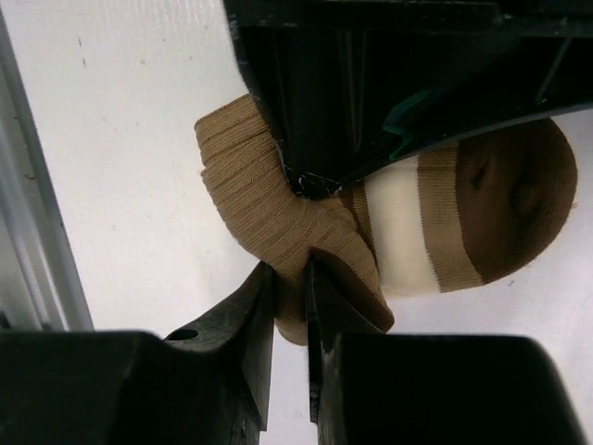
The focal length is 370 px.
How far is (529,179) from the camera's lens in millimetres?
124

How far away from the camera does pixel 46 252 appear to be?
7.66 inches

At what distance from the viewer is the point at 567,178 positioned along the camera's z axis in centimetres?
11.6

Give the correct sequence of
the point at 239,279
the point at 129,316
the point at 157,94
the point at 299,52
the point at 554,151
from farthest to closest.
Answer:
the point at 129,316 > the point at 239,279 > the point at 157,94 > the point at 554,151 > the point at 299,52

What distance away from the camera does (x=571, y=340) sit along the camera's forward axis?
0.16 metres

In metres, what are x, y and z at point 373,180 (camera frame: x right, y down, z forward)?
(0.026, -0.015, 0.137)

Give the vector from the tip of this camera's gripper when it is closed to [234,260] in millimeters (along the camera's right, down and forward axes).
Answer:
(-28, 1, 27)

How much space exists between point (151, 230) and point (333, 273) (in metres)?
0.10

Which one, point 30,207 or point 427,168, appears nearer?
point 427,168

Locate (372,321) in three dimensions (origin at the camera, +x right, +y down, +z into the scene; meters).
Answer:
(0.026, 0.039, 0.140)

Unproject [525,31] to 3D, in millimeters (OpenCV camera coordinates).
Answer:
(34, -29, 55)

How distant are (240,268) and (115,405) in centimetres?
14.7

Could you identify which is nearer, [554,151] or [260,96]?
[260,96]

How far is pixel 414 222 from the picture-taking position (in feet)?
0.46

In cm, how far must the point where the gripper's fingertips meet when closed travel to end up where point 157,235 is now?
7.5

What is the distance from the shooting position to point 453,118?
0.277 feet

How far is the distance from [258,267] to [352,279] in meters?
0.04

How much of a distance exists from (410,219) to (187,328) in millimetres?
92

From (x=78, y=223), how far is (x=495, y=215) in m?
0.19

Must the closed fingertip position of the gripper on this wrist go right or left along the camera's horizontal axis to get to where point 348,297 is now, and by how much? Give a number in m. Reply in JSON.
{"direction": "right", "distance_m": 0.022}

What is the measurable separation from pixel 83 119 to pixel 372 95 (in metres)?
0.14

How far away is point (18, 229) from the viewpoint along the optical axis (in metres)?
0.19

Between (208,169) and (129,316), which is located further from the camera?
(129,316)

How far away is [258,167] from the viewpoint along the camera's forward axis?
0.12m

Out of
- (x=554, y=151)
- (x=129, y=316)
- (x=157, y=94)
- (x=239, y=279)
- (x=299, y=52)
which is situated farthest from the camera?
(x=129, y=316)

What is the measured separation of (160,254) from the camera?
0.18m

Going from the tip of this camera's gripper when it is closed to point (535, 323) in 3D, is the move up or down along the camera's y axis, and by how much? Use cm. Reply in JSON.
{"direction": "down", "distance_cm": 2.8}
